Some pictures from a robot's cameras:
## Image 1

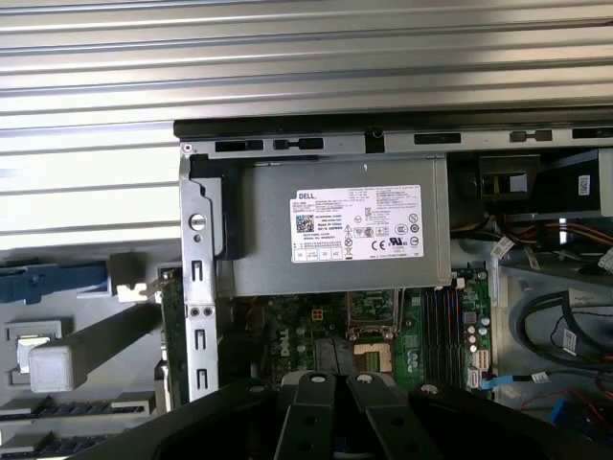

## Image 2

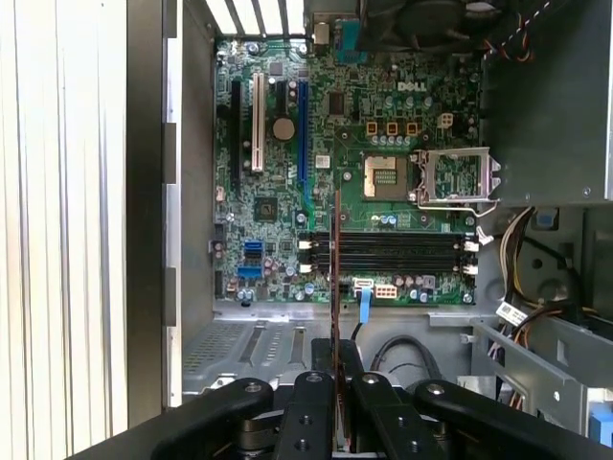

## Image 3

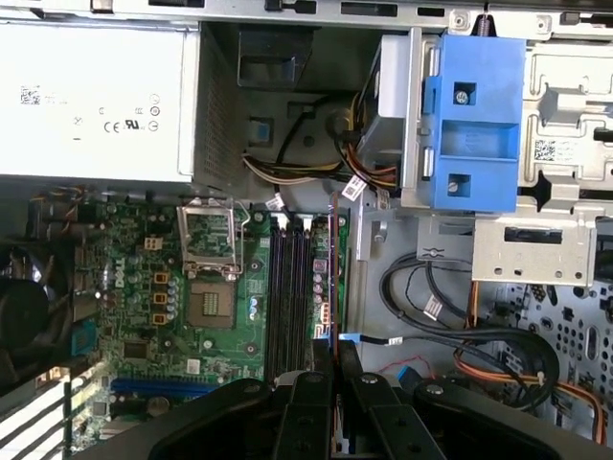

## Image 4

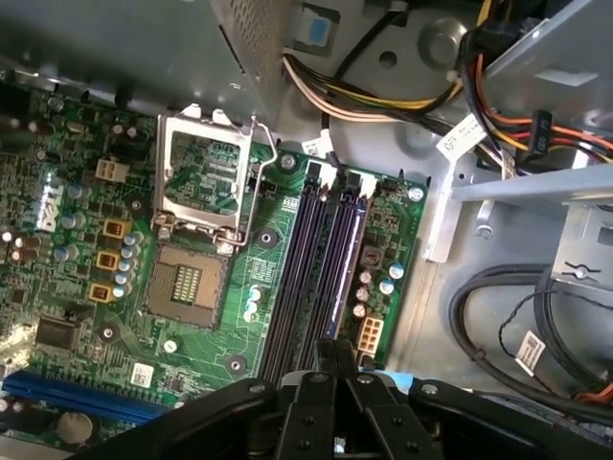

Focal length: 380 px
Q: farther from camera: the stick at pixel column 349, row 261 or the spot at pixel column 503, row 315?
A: spot at pixel column 503, row 315
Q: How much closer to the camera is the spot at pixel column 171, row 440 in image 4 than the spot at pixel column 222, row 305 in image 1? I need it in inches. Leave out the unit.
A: 5.7
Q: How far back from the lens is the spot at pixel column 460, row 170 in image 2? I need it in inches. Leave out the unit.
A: 13.7
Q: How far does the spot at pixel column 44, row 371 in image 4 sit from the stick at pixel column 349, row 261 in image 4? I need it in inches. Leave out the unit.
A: 7.4
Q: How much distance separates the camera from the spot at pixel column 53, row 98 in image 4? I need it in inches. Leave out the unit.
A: 8.0
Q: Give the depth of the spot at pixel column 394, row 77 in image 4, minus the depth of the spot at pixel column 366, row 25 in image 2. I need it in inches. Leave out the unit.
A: -1.9
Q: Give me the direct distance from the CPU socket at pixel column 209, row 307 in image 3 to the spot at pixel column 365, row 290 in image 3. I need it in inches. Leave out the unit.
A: 5.6
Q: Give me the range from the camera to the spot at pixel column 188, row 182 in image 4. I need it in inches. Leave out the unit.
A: 8.2
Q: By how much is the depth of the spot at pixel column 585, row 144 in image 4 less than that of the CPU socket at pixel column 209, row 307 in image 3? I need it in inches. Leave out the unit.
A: 5.7
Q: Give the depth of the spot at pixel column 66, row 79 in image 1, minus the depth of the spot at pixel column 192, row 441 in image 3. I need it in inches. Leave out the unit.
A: 11.3
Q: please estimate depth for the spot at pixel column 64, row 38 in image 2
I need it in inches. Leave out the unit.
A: 14.2
